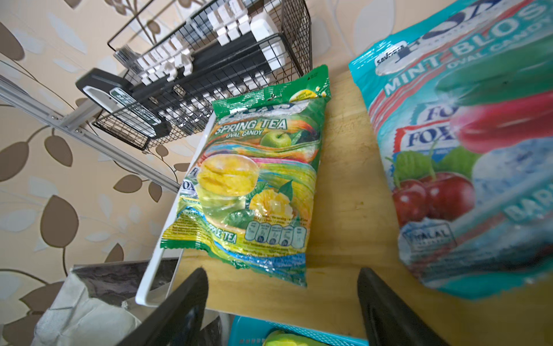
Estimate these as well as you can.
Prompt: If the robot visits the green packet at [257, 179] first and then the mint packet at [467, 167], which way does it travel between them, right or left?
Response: right

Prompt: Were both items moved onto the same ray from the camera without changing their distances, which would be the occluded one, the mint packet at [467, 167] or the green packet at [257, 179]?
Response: the green packet

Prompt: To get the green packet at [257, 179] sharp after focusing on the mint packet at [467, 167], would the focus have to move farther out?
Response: yes

